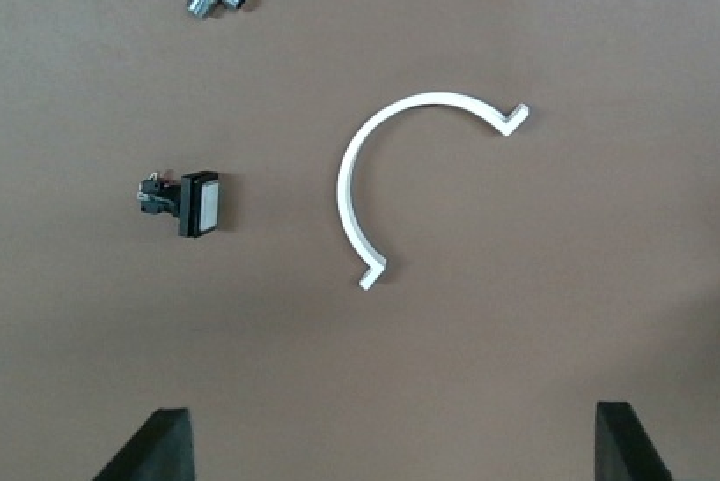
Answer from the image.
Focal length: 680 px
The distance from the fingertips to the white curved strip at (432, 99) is 0.404 m.
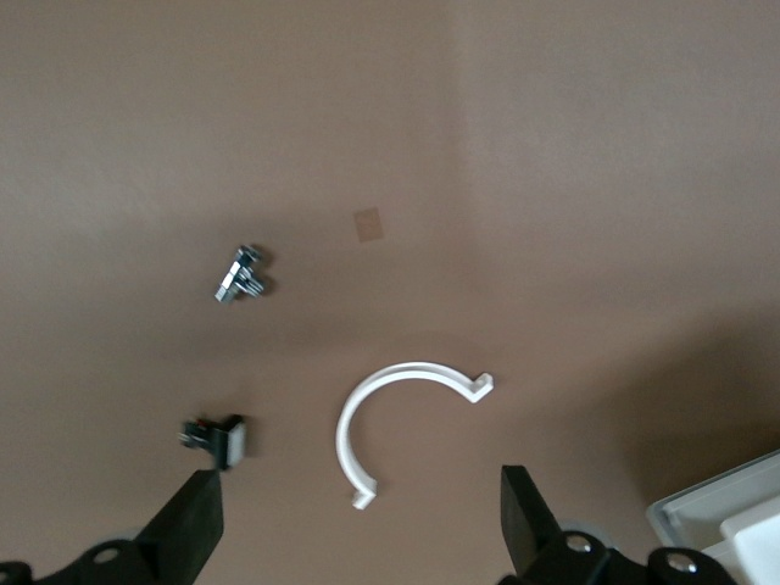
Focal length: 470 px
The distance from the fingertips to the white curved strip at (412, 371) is 0.310 m.
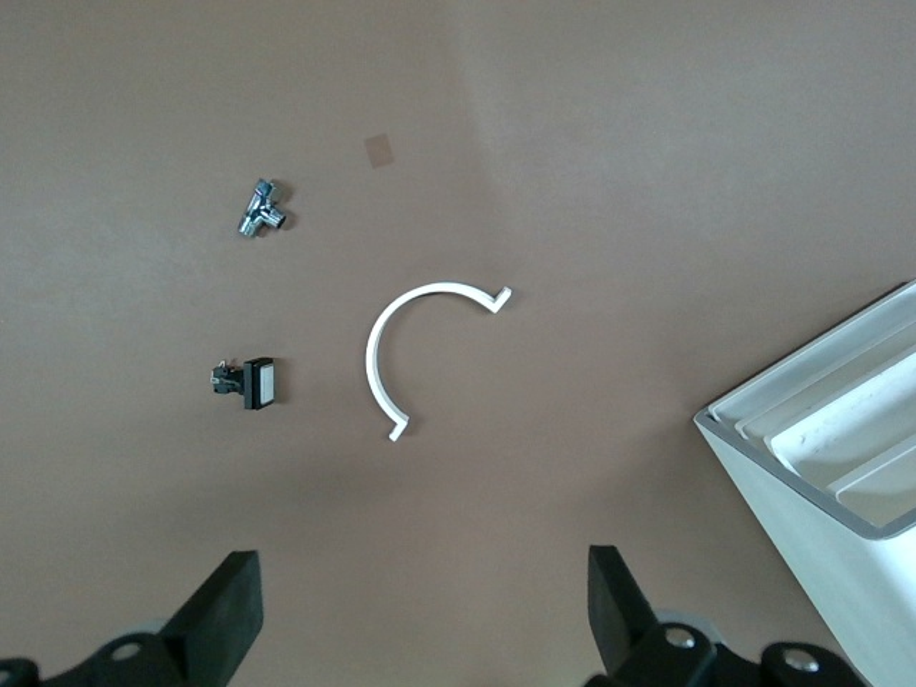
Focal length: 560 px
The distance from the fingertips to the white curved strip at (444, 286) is 0.427 m.
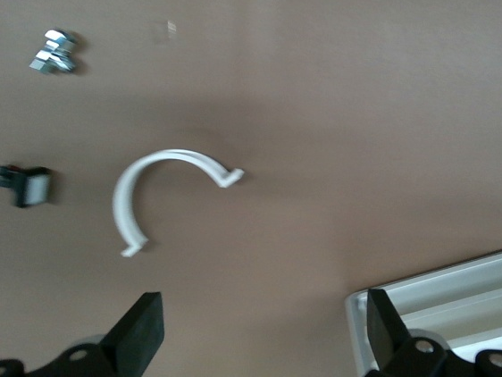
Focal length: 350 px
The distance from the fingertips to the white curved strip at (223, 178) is 0.292 m.
